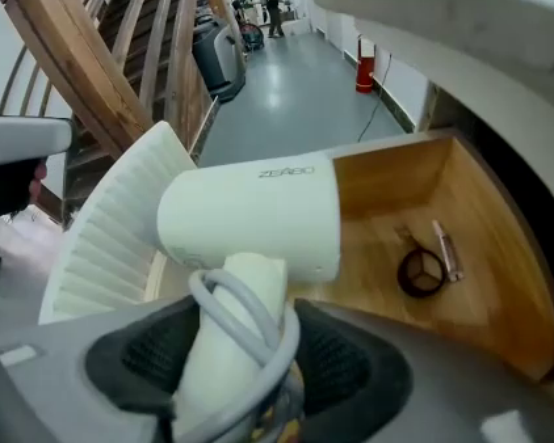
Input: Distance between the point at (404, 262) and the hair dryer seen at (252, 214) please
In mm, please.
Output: 212 millimeters
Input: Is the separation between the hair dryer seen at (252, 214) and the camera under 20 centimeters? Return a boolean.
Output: true
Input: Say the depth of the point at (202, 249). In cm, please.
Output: 10.1 centimeters
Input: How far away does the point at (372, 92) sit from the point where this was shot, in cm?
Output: 136.4 centimeters
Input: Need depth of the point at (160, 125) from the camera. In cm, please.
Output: 14.2 centimeters
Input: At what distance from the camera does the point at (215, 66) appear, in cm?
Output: 133.7 centimeters
